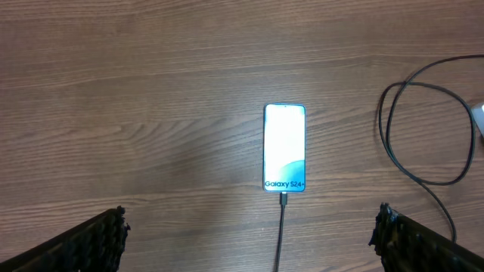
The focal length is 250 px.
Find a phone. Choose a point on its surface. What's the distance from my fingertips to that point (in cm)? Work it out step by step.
Where the fingertips would meet: pixel (240, 223), depth ≈ 9.5 cm
Phone: pixel (284, 115), depth ≈ 44.9 cm
Forward = object depth - fingertip depth = 44.9 - 9.5 = 35.4 cm
Right of the fingertips ≈ 7.8 cm
Down from the fingertips ≈ -7.1 cm
Total distance = √(forward² + right² + down²) = √(35.4² + 7.8² + (-7.1)²) = 36.9 cm
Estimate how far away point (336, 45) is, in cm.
48.0
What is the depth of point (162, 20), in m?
0.461
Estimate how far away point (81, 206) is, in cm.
41.8
